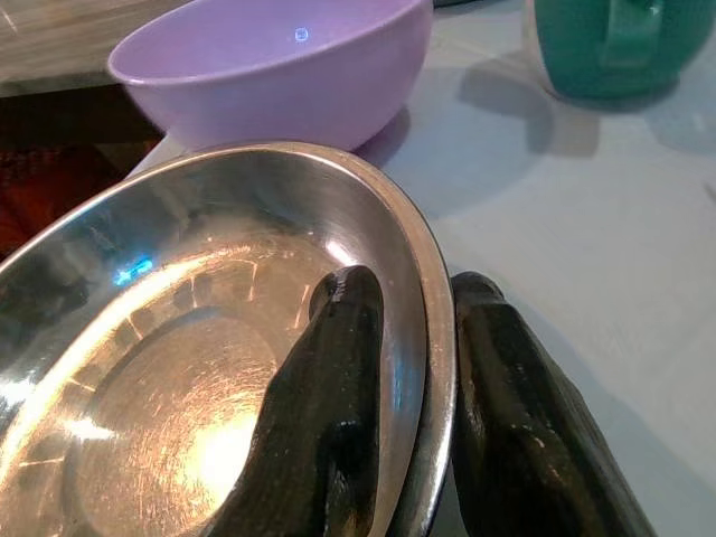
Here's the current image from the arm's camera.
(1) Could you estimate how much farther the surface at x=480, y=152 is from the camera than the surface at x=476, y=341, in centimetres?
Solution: 13.6 cm
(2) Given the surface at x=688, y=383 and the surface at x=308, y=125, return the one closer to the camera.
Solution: the surface at x=688, y=383
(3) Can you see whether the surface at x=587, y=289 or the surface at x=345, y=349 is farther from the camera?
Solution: the surface at x=587, y=289
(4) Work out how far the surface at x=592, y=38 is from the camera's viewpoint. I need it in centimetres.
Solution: 17.2 cm
